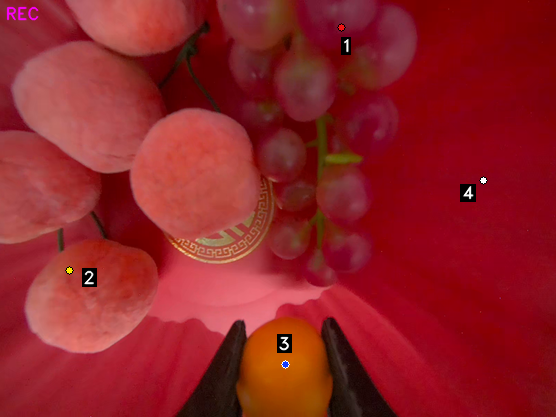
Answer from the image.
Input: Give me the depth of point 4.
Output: approximately 6.9 cm
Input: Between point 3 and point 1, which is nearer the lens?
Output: point 1
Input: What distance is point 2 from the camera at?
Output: approximately 8.8 cm
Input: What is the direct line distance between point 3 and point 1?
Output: approximately 8.5 cm
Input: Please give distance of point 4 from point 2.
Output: approximately 14.2 cm
